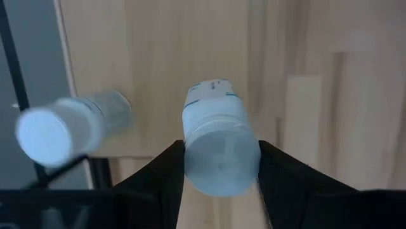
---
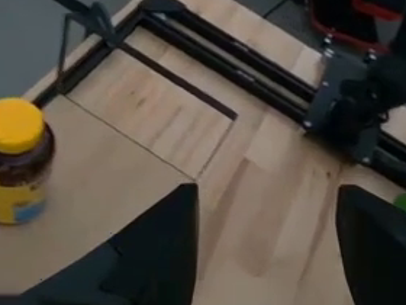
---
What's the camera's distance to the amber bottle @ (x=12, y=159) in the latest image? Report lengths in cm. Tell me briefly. About 39.8 centimetres from the camera.
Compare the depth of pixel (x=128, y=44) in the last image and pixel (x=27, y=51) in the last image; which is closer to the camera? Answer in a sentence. I'd say pixel (x=128, y=44) in the last image.
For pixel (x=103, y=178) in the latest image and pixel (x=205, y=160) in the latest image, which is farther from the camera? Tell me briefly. pixel (x=205, y=160) in the latest image
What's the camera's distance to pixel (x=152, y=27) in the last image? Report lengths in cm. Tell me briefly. Roughly 75.0 centimetres from the viewpoint.
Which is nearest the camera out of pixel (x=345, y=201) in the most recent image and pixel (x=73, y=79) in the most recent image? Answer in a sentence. Pixel (x=345, y=201) in the most recent image is nearer the lens.
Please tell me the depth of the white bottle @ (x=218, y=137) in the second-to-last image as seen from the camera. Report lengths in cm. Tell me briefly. About 9.3 centimetres.
